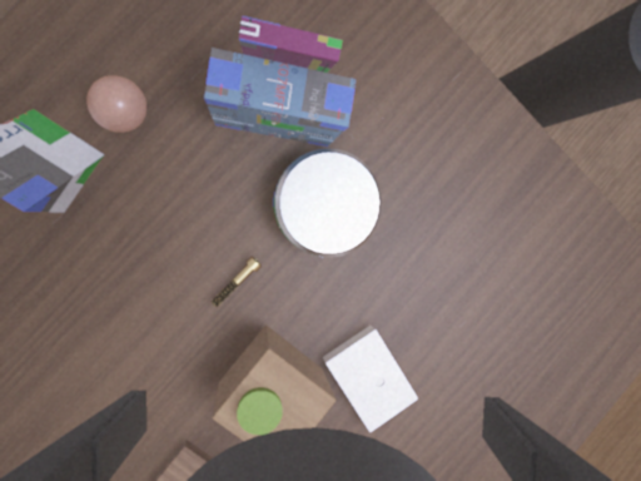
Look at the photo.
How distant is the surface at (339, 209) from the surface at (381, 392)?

Approx. 6 inches

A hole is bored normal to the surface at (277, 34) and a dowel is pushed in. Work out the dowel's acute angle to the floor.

Approx. 80 deg

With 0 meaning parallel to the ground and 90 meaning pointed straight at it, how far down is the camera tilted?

Approx. 80 deg

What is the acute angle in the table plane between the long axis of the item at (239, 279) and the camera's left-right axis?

Approx. 45 deg

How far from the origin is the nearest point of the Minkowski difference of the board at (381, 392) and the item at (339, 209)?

Approx. 3 inches

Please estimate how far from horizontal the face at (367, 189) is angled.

Approx. 0 deg

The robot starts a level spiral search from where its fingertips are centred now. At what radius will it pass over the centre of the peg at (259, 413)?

Approx. 3 inches

